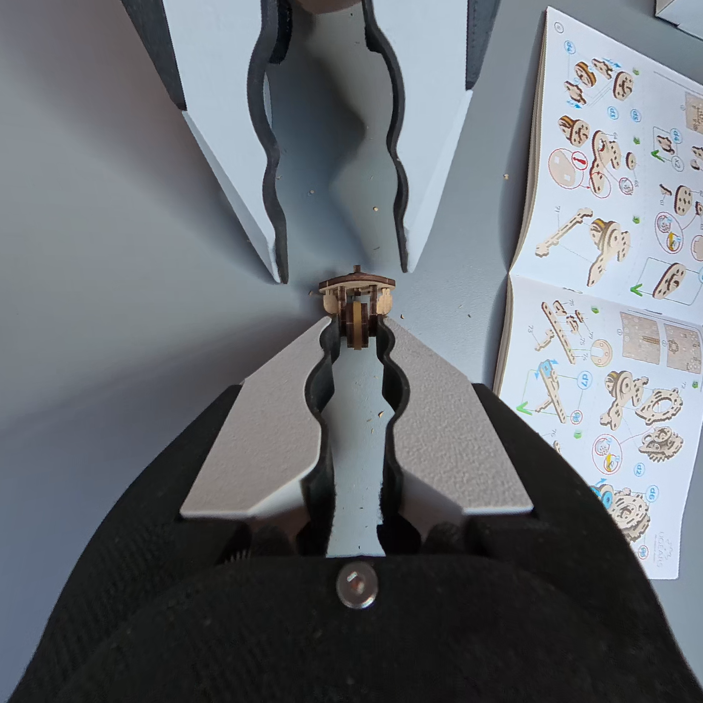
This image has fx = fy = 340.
Say the depth of point [610, 181]. Use mm. 180 millimetres
Say the depth of point [624, 207]. Use mm. 181 millimetres
Say the depth of point [444, 439]. Use mm. 78 millimetres
Say the depth of point [472, 70]. Use mm. 96 millimetres
Say the depth of point [235, 132]. Use mm. 105 millimetres
